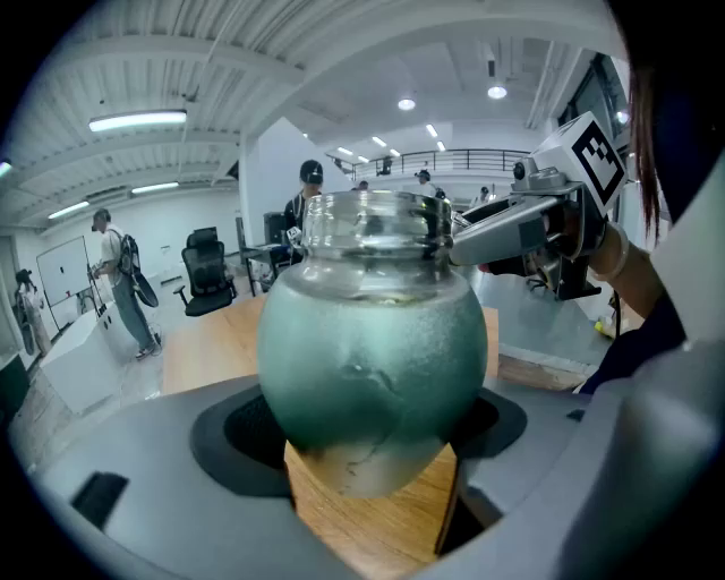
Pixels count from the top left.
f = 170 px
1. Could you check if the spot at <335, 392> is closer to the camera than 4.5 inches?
yes
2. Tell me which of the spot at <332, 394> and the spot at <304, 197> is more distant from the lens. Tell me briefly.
The spot at <304, 197>.
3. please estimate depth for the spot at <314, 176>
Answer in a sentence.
The camera is 41 inches from the spot at <314, 176>.
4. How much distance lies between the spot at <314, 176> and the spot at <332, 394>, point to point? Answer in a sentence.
It's about 52 inches.
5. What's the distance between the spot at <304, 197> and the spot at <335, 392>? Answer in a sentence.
That's roughly 53 inches.
